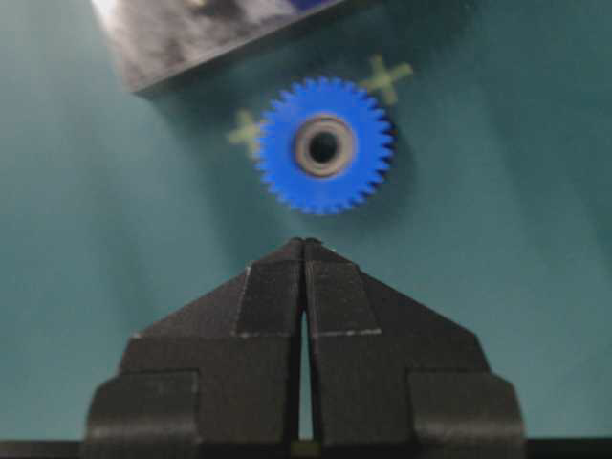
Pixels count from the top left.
the surface at (604, 405) depth (cm):
28.7
distance from camera to the small gear at (323, 146) (cm):
29.6
line length the surface at (604, 405) to the surface at (17, 257) (cm):
30.2
depth to the surface at (17, 257) (cm):
33.0
more distant: the surface at (304, 259) or the surface at (560, 298):
surface at (560, 298)
the surface at (110, 188) camera depth (cm):
32.1
